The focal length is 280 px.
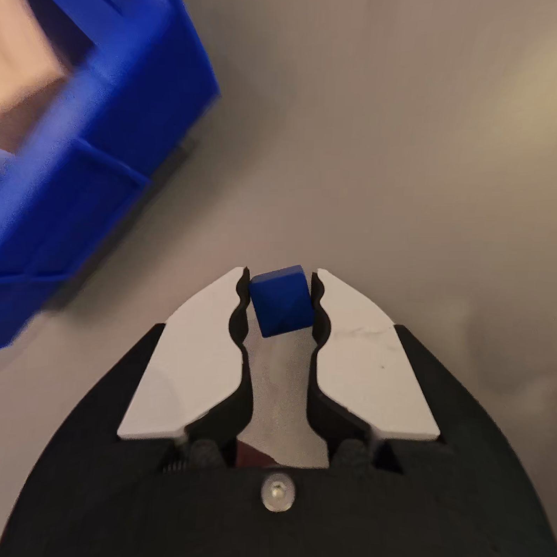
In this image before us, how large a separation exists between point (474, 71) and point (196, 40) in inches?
6.08

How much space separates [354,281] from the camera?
7.11 inches

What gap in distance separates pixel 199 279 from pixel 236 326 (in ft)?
0.344

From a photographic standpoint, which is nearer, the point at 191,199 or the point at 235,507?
the point at 235,507

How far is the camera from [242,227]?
187 millimetres

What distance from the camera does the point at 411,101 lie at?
17.4 centimetres

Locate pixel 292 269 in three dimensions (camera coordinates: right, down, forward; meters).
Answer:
(0.006, -0.003, 0.127)

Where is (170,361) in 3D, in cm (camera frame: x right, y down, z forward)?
(-3.0, 2.3, 7.8)

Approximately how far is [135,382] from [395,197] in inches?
6.65

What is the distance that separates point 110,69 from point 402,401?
0.149 m

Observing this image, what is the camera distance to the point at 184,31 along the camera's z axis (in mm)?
118

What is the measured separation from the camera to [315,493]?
0.047 m

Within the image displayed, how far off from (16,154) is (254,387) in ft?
0.586

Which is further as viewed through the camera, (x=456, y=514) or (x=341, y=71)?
(x=341, y=71)

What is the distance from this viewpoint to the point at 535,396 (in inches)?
6.68

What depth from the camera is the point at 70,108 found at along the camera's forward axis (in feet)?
0.374

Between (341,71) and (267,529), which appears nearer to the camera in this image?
(267,529)

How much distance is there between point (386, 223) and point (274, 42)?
5.08 inches

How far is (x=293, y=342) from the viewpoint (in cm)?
18.6

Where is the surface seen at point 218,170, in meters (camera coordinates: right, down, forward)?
(-0.039, -0.069, 0.188)

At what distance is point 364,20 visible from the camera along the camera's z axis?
0.176m
